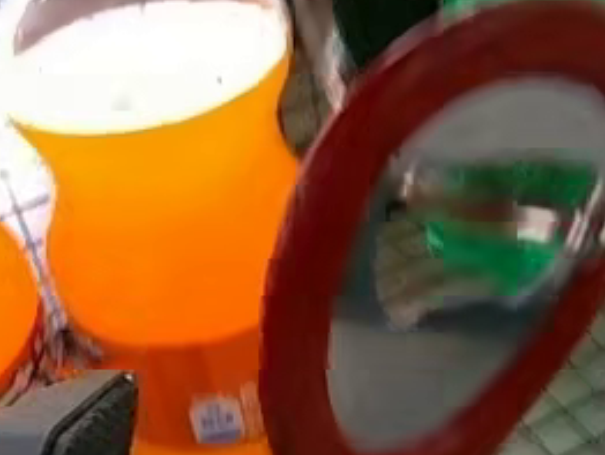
Work out how far the spot at pixel column 77, row 227 is from the camera's viewpoint. Measure in mm. Tell me briefly.
Answer: Approximately 172 millimetres.
The spot at pixel column 525, row 342 — depth in mm? Answer in a sentence.
Answer: That's 94 millimetres.
Farther one, the spot at pixel column 566, row 250 or the spot at pixel column 35, row 114? Tell me briefly.
Answer: the spot at pixel column 35, row 114
